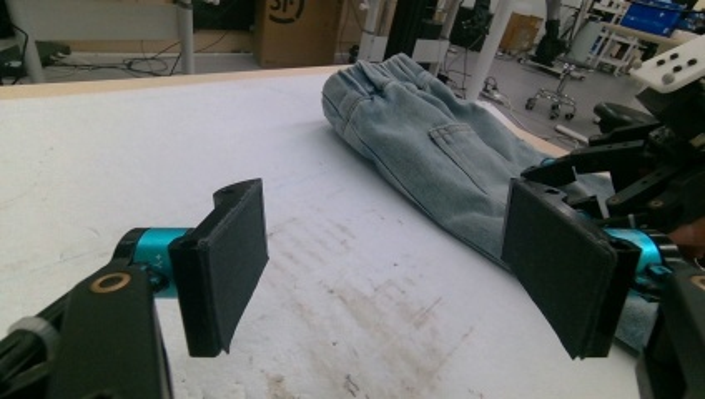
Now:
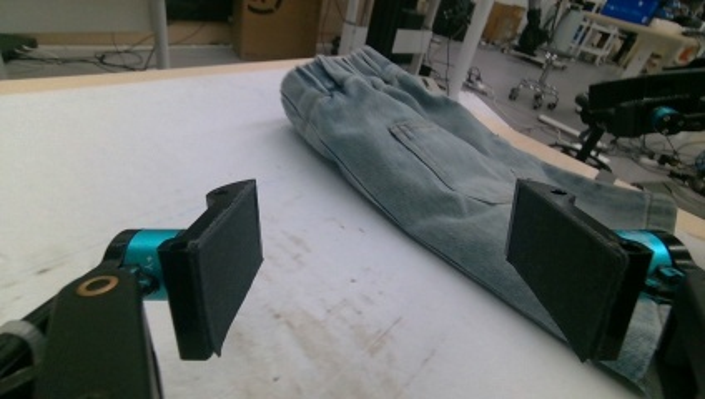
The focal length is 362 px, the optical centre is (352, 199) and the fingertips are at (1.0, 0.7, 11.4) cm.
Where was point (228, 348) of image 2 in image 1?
[291, 316]
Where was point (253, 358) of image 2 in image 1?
[313, 325]
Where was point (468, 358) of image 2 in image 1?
[503, 335]
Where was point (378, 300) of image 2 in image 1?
[419, 281]
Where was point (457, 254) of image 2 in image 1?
[489, 245]
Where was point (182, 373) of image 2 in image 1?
[254, 333]
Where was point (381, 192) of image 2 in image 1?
[418, 188]
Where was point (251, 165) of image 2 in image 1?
[295, 161]
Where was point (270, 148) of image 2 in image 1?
[311, 146]
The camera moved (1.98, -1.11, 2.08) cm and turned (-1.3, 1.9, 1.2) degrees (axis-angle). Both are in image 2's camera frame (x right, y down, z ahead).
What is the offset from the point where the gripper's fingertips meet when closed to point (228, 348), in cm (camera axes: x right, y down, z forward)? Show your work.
In image 1: (291, 316)
Lens distortion: small
With the camera's turn undone = (291, 316) rotated by (1.3, -1.9, -1.2) degrees = (281, 309)
Parallax in x = 281 - 228 = 53 px
Pixels from centre = 281 - 352 = -71 px
Depth = (focal length · move right - pixels from centre · move ahead) / parallax = (362 · 1.98 - (-71) · 2.08) / 53 = (716.76 - (-147.68)) / 53 = 864.44 / 53 = 16.3 cm
Right of the camera = (x - centre x) · depth / focal length = (228 - 352) · 16.3 / 362 = -5.6 cm
Down from the camera = (y - centre y) · depth / focal length = (348 - 199) · 16.3 / 362 = 6.7 cm
Offset = (right, down, depth) - fingertips = (-5.6, 6.7, 16.3) - (1.0, 0.7, 11.4) = (-6.6, 6.0, 4.9) cm
Between the fingers? no
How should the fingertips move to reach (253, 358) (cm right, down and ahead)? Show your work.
In image 1: (313, 325)
Lens distortion: small
With the camera's turn undone = (313, 325) rotated by (1.3, -1.9, -1.2) degrees = (304, 317)
Parallax in x = 304 - 253 = 51 px
Pixels from centre = 304 - 352 = -48 px
Depth = (focal length · move right - pixels from centre · move ahead) / parallax = (362 · 1.98 - (-48) · 2.08) / 51 = (716.76 - (-99.84)) / 51 = 816.6 / 51 = 16.0 cm
Right of the camera = (x - centre x) · depth / focal length = (253 - 352) · 16.0 / 362 = -4.4 cm
Down from the camera = (y - centre y) · depth / focal length = (358 - 199) · 16.0 / 362 = 7.0 cm
Offset = (right, down, depth) - fingertips = (-4.4, 7.0, 16.0) - (1.0, 0.7, 11.4) = (-5.4, 6.3, 4.6) cm
Between the fingers? no
